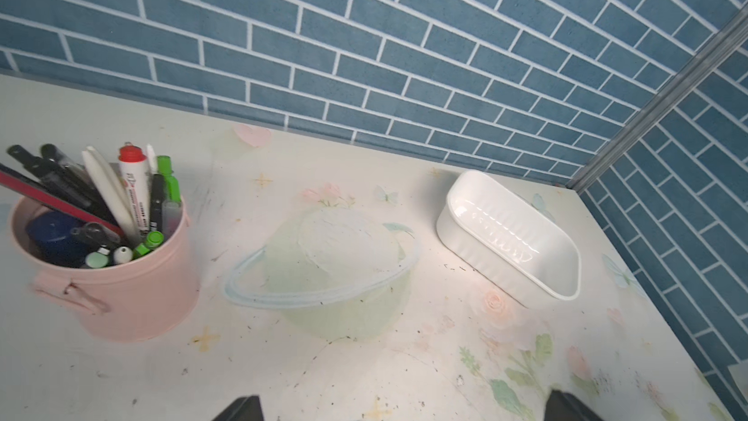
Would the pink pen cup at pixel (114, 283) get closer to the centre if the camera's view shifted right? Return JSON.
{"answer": "no"}
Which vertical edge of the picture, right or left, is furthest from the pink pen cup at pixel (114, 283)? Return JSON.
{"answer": "right"}
